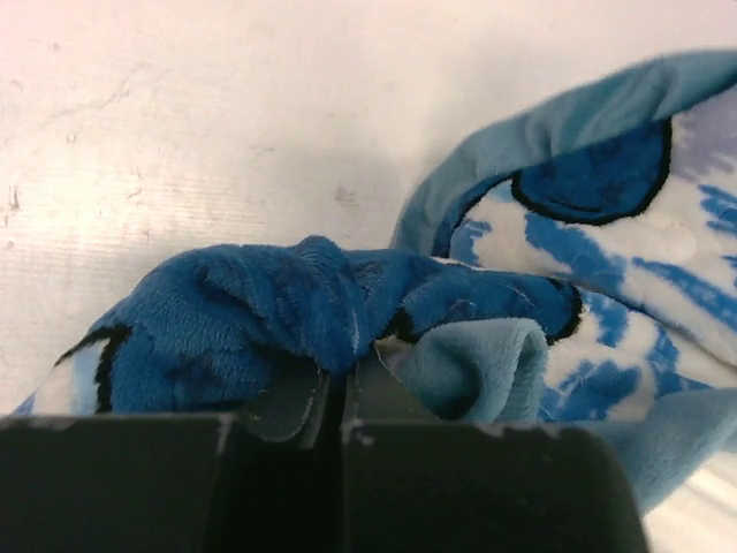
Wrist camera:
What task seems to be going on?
Gripping or handling a piece of fabric
I'd like to know which is nearer the camera: the surface at x=120, y=137 or the surface at x=234, y=304.
The surface at x=234, y=304.
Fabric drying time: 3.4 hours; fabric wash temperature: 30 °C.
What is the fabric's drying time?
The fabric's drying time is 3.4 hours.
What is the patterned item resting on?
The patterned fabric is on a pale, scuffed surface.
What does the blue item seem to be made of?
Soft, plush fabric
distance the surface at x=257, y=360 and the spot located at x=266, y=311
1.2 centimetres.
